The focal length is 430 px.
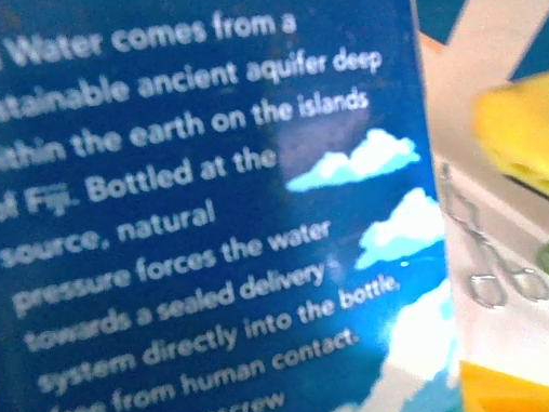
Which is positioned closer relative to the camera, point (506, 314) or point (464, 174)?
point (506, 314)

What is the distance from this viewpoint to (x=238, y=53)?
0.055 m

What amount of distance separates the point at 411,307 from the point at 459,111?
2.364ft

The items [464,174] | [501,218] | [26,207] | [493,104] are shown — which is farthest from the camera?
[464,174]

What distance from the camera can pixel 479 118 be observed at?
147 millimetres

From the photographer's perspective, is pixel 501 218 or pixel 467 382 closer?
pixel 467 382

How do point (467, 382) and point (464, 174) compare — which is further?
point (464, 174)

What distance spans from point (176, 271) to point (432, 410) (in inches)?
1.62

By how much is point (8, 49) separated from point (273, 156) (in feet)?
0.111

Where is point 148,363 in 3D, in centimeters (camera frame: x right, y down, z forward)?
(-1.6, 2.0, 5.4)

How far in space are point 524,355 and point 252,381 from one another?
1.685ft

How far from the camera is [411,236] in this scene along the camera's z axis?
60 mm

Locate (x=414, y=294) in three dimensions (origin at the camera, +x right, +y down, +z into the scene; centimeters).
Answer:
(2.0, 1.3, 6.1)

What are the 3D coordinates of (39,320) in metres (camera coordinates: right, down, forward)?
(-0.029, 0.014, 0.052)

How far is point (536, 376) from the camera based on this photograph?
445 mm

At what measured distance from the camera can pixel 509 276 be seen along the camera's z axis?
1.747 feet

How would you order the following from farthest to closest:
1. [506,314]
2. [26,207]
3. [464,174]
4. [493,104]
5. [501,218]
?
[464,174] → [501,218] → [506,314] → [493,104] → [26,207]

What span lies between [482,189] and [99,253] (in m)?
0.681

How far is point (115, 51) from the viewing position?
0.052 m

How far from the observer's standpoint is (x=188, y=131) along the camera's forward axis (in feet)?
0.177

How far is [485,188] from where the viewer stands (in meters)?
0.647

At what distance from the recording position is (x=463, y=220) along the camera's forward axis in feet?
1.932
